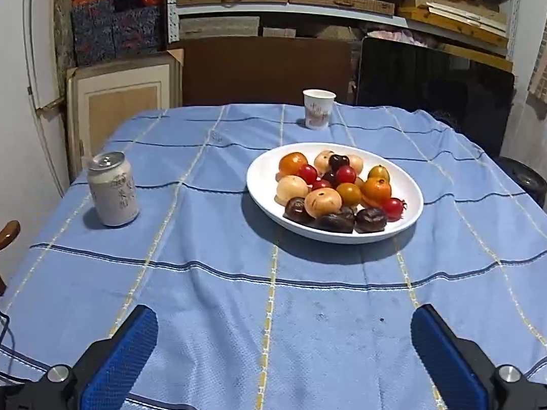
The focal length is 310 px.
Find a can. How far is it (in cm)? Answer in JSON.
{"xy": [111, 184], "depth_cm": 35.3}
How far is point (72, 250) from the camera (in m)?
0.342
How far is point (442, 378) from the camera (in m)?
0.078
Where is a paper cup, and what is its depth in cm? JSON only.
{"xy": [317, 99], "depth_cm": 64.6}
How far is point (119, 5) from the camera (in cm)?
120.1
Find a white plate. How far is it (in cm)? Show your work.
Position in the image: (261, 177)
Opposite edges: (246, 183), (423, 203)
Apparent span = sqrt((423 - 246)^2 + (203 - 183)^2) = 178 px
Physical span: about 25.2 cm
Depth = focal length * physical span / apparent span = 310 * 25.2 / 178 = 43.9 cm
